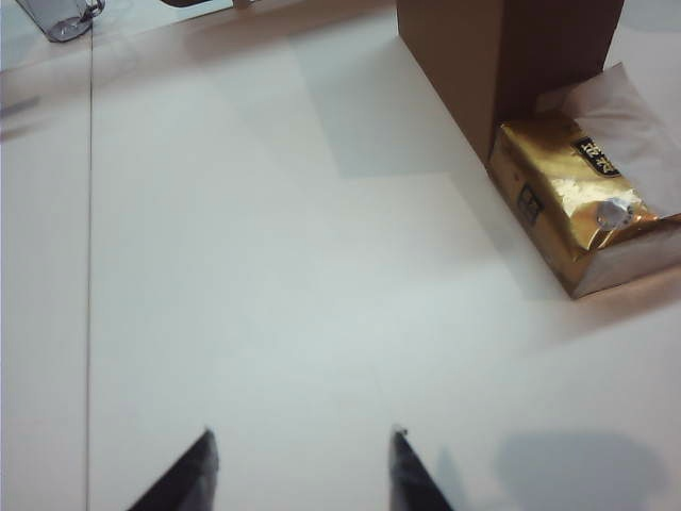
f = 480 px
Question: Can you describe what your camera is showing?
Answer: Your gripper's two dark fingertips are over a mostly empty white table, with a brown box holding a shiny gold packet at the right and part of a clear glass container at the top left.

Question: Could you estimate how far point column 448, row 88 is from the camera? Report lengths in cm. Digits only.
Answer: 45.7

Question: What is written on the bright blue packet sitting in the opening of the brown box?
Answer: The packet in the box's opening is gold rather than blue, and it has dark labels with characters on them.

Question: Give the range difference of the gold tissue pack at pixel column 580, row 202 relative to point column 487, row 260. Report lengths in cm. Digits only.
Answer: -5.0

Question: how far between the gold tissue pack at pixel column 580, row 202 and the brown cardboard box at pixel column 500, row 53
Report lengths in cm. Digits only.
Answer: 11.6

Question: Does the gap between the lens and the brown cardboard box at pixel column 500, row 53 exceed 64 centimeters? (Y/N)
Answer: N

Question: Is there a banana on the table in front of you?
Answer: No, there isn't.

